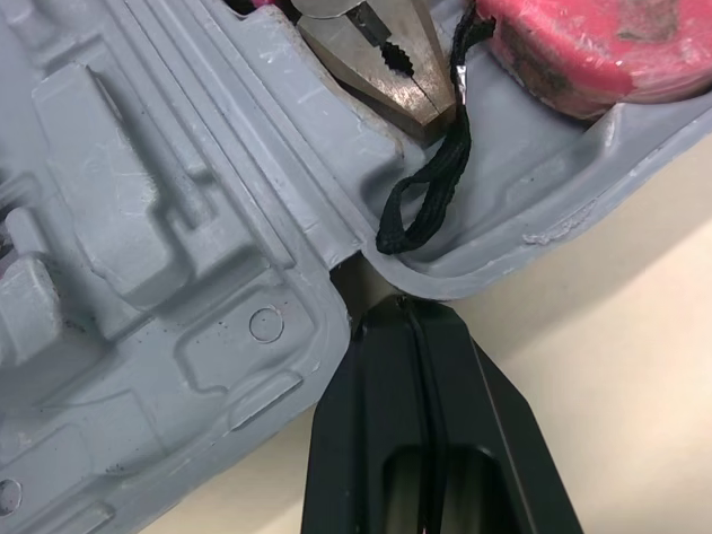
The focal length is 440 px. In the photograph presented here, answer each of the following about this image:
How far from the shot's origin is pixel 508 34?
9.8 cm

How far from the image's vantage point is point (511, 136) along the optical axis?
100mm

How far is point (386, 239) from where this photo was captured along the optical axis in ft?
0.278

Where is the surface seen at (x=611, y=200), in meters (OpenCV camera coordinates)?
(0.047, -0.012, 0.081)

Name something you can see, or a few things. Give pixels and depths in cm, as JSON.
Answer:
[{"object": "tape measure", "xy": [592, 47], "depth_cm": 8.8}]

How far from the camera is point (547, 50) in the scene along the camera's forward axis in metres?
0.091

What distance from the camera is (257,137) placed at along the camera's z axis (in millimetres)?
100

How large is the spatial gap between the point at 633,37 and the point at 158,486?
12.7 centimetres

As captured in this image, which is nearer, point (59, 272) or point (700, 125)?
point (700, 125)

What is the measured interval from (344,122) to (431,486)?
0.074m

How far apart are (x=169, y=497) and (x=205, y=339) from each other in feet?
0.103

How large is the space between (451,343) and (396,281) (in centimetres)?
1.8

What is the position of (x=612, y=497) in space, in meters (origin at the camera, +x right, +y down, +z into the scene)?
(0.052, 0.047, 0.089)

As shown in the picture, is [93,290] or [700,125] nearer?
[700,125]

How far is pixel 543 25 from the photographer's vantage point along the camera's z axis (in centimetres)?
9.1

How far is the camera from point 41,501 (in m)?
0.095

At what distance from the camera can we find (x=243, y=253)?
99mm
